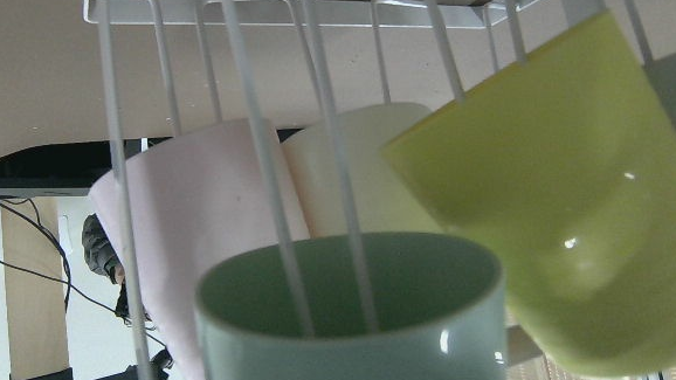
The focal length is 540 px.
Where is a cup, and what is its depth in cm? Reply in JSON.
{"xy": [439, 344], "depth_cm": 10.4}
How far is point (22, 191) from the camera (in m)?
0.544
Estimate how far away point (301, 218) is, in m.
0.203
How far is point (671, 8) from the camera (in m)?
0.397
